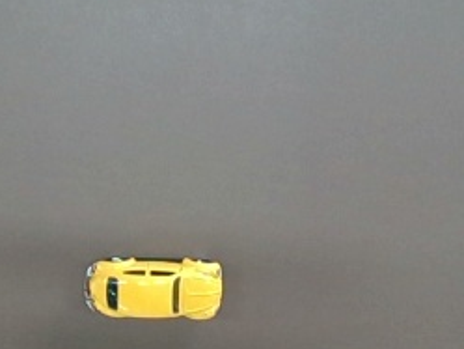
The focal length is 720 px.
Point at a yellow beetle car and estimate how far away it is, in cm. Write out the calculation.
Position in the image: (123, 288)
Edge pixels: (84, 285), (222, 290)
Apparent span = sqrt((222 - 84)**2 + (290 - 285)**2) = 138 px
Real span ~ 10.9 cm
Depth = focal length * real span / apparent span = 720 * 10.9 / 138 = 56.9 cm
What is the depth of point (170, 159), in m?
0.577
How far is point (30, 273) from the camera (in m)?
0.592
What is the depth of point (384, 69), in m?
0.566
